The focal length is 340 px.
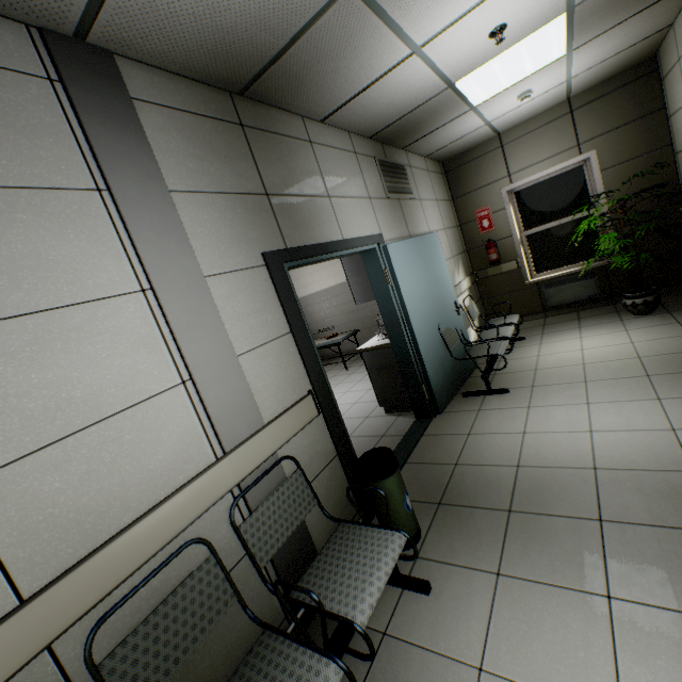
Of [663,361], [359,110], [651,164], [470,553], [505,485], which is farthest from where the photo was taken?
[651,164]

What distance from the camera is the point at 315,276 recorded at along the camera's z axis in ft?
28.5

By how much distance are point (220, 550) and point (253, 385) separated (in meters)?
0.86

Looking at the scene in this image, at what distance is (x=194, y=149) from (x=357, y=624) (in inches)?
102

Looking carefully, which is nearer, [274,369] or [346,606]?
[346,606]

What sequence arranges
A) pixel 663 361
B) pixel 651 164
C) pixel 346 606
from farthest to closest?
pixel 651 164
pixel 663 361
pixel 346 606

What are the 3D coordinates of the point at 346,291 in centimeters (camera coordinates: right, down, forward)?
(14, -121, 835)

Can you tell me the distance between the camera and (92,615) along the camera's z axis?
1285 mm

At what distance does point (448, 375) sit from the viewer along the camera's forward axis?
424cm

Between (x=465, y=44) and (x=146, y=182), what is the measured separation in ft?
9.03

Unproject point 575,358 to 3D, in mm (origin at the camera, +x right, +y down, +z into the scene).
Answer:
(2902, 217, 4211)

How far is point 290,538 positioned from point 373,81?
3.49 meters

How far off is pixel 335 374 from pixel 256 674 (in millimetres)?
6218

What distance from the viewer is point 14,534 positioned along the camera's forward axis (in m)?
1.16

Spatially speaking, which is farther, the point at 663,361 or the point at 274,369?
the point at 663,361

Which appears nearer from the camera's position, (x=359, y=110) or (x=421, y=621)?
(x=421, y=621)

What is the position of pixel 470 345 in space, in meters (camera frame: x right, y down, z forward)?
(1.74, 0.06, 4.59)

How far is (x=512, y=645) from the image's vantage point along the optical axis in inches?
62.1

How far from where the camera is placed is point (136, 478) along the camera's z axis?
148 cm

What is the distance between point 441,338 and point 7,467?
3948 mm

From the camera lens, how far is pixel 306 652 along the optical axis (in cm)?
139

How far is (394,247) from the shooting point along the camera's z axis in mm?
3756

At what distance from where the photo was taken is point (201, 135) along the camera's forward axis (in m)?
2.10
